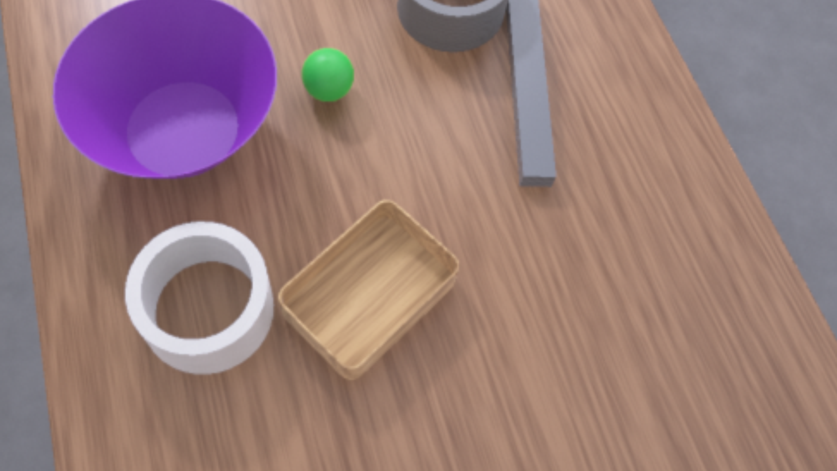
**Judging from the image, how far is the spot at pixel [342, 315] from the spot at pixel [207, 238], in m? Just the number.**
0.113

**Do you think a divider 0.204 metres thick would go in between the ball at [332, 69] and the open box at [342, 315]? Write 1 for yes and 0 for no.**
0

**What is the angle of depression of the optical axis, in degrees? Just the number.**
65

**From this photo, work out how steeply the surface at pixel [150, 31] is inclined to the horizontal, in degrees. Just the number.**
62

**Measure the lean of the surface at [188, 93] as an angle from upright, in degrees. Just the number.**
90

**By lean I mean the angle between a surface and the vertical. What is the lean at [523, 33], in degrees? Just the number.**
90

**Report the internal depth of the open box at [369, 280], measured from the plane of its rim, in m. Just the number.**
0.027

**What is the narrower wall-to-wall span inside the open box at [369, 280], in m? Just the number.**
0.076

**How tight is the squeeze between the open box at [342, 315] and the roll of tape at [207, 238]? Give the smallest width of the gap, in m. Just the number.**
0.006

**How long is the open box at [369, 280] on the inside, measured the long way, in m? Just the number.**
0.111

